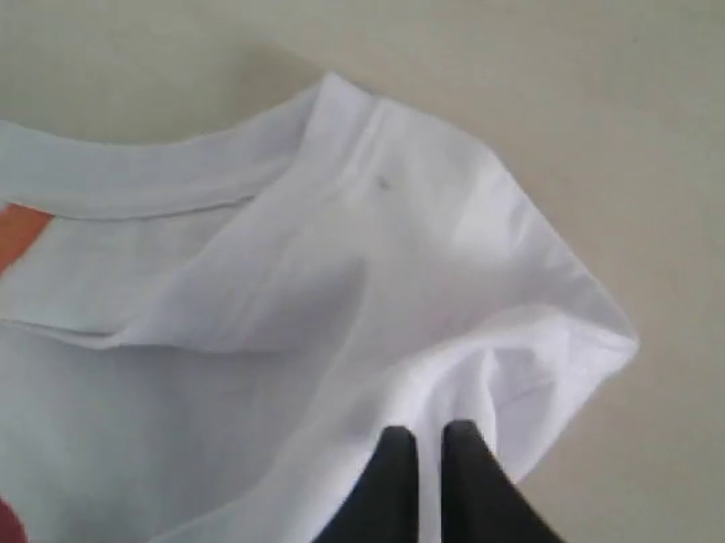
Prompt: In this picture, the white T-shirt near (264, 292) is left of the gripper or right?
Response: left

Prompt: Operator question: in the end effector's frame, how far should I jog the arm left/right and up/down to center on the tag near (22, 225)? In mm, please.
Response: 124 mm left, then 22 mm up

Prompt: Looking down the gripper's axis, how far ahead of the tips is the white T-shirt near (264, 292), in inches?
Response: roughly 2.9 in

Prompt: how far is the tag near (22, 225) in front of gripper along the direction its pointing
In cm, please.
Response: roughly 9.9 cm

